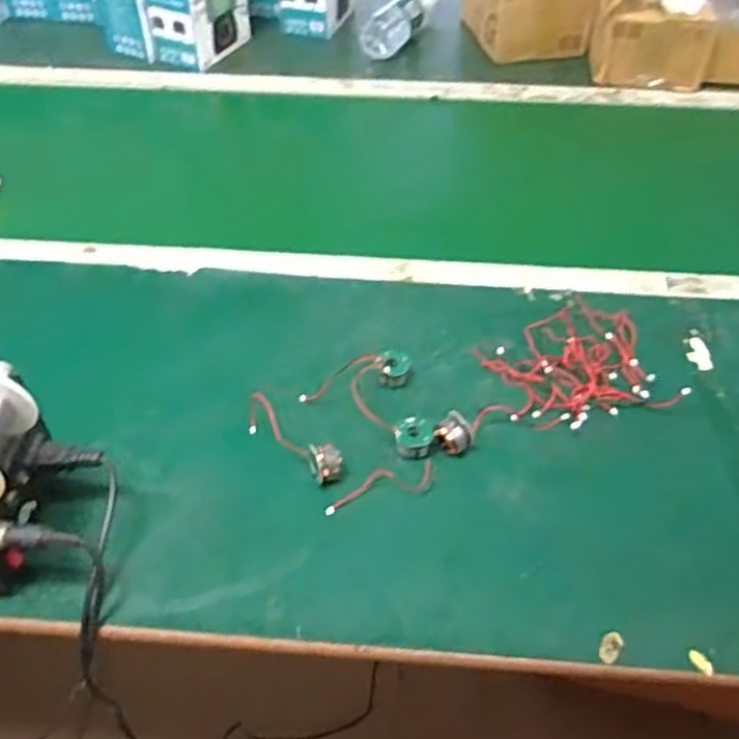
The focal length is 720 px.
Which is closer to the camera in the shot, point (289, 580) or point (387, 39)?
point (289, 580)

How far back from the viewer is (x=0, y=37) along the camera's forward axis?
51.87 inches

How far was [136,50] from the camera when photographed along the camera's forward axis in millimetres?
1169

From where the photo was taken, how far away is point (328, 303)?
2.397 feet

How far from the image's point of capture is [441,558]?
0.545 metres

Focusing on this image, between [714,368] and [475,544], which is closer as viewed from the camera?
[475,544]

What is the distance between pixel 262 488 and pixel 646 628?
12.10 inches

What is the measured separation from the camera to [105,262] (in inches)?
31.04

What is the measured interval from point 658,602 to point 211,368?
1.389 feet

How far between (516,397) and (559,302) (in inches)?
5.97

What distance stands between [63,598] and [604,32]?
1.024 m

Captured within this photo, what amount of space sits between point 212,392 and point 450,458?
221 millimetres

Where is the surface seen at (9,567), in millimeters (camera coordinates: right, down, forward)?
(-253, 139, 511)

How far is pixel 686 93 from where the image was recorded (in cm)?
109.4

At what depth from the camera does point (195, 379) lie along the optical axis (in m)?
0.667

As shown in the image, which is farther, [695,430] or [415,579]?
[695,430]

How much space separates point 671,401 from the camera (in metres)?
0.629

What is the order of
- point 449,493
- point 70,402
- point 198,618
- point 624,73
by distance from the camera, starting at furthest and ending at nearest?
point 624,73
point 70,402
point 449,493
point 198,618

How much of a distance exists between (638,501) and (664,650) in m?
0.120

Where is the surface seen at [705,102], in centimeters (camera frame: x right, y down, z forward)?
(51.0, -40.6, 109.3)

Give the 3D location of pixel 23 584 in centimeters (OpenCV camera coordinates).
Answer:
(-24.8, 15.4, 52.0)

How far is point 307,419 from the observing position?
0.635 m

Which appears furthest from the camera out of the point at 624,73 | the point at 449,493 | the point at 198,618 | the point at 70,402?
the point at 624,73
